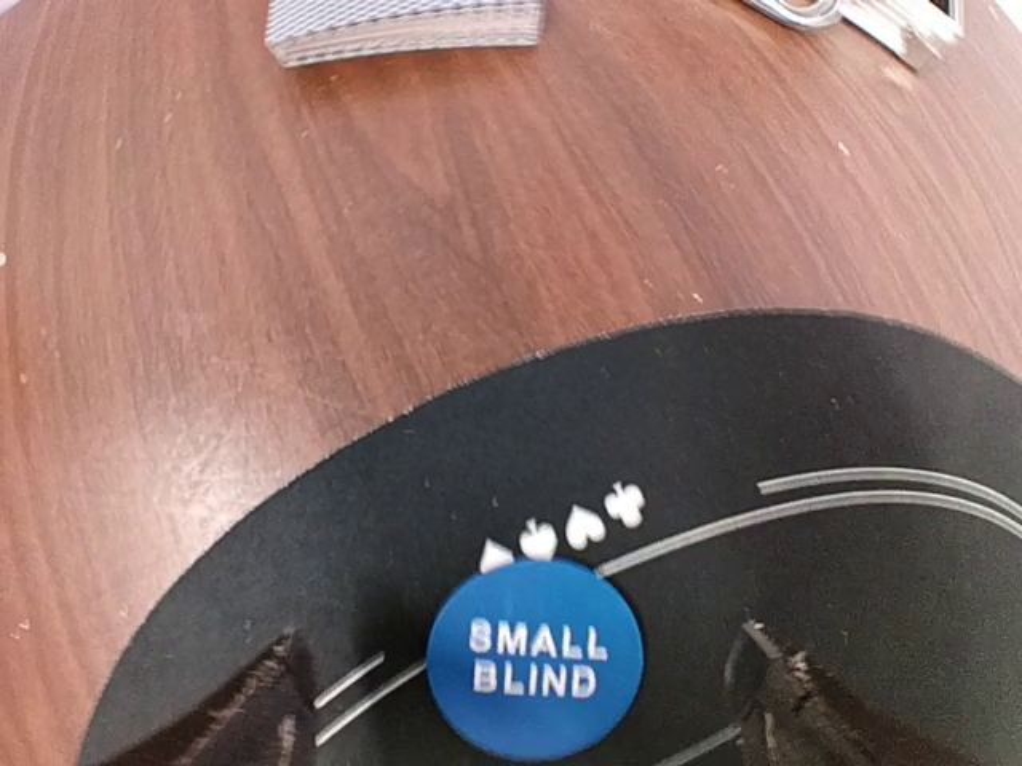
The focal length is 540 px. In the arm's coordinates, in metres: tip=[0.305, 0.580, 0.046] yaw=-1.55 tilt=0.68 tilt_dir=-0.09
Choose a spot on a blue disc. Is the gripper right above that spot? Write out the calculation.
Blue disc: pixel (534, 655)
Spot straight below the gripper: (520, 647)
Offset right in the image ≈ 0.003 m
Offset up in the image ≈ -0.002 m
Image right, in the arm's axes = (cos(yaw), sin(yaw)) = (cos(-1.55), sin(-1.55)) = (0.021, -1.000)
Image up, in the arm's axes = (-sin(yaw), cos(yaw)) = (1.000, 0.021)
Move = offset right × image right + offset up × image up = 0.003 × (0.021, -1.000) + (-0.002) × (1.000, 0.021) = (-0.002, -0.003) m
New position = tip + move = (0.305, 0.580) + (-0.002, -0.003) = (0.303, 0.577) m
Distance to move = √((-0.002)² + (-0.003)²) = 0.004 m
Lined up (within 0.02 m)? 0.004 < 0.02, so yes
